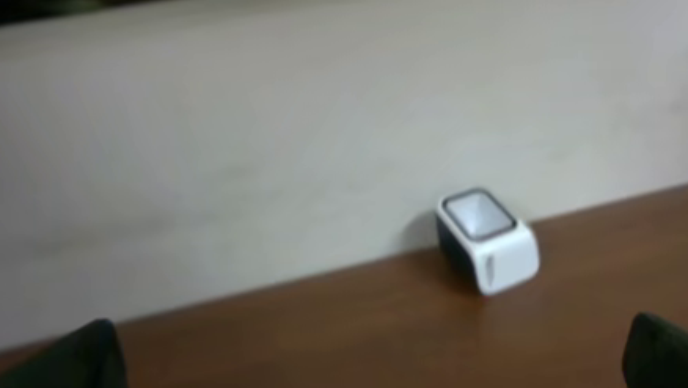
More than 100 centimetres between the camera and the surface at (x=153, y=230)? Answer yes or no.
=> No
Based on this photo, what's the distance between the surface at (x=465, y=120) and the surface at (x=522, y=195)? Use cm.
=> I'd say 15.3 centimetres.
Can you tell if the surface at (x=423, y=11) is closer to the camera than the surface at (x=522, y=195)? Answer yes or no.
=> Yes
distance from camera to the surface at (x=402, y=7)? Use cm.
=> Approximately 61.1 centimetres.
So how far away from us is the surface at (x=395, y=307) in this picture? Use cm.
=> Approximately 62.7 centimetres.
